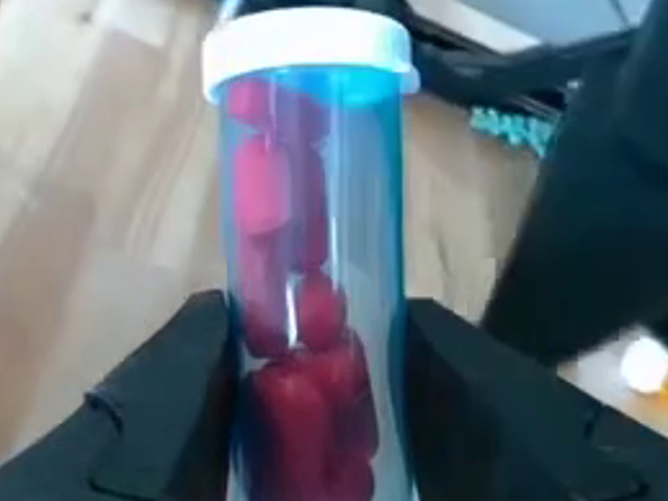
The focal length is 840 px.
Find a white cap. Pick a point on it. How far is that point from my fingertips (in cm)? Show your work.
Where the fingertips would meet: at (330, 339), depth ≈ 11.0 cm
White cap: at (279, 40), depth ≈ 10.0 cm
Forward = object depth − fingertip depth = 10.0 − 11.0 = -1.0 cm
Right of the fingertips ≈ -0.7 cm
Down from the fingertips ≈ -3.7 cm
Total distance = √(forward² + right² + down²) = √((-1.0)² + (-0.7)² + (-3.7)²) = 3.9 cm
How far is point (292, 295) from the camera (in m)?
0.10
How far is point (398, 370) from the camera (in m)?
0.10
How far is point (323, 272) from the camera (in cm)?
9.9
